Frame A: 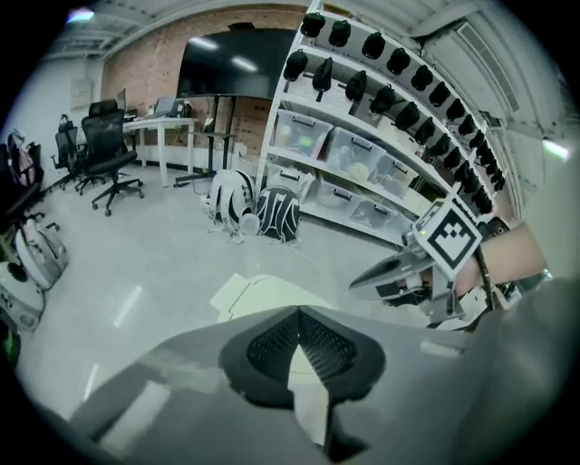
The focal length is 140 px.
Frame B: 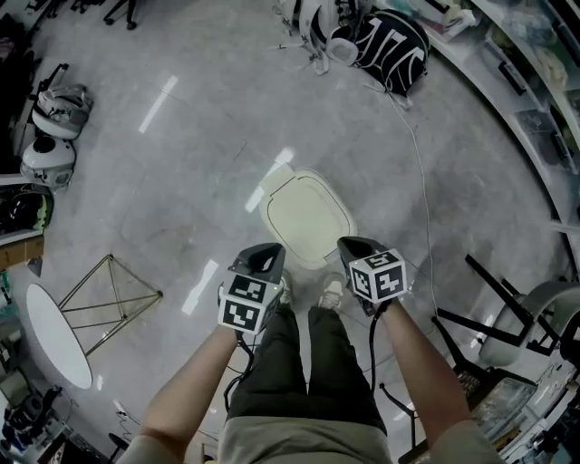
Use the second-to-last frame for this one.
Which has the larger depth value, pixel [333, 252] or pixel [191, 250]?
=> Pixel [333, 252]
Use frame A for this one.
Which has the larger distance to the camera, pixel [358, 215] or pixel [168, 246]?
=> Pixel [358, 215]
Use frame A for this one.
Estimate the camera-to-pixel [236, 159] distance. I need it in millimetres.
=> 1591 mm
